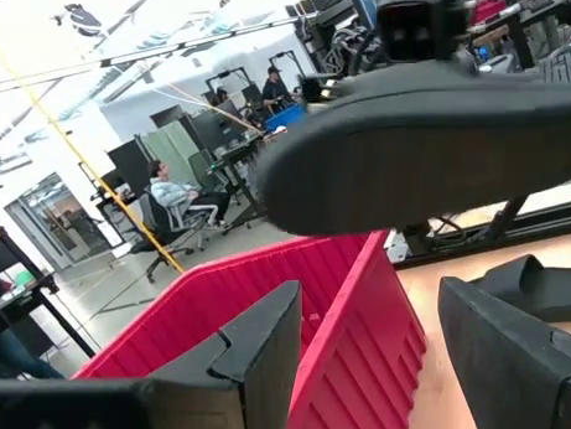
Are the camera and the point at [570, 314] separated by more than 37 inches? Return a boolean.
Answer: false
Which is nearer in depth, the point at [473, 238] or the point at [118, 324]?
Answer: That's the point at [473, 238].
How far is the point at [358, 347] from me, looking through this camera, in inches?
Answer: Around 16 inches.
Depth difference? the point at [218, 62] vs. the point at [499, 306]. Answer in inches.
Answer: Approximately 220 inches.
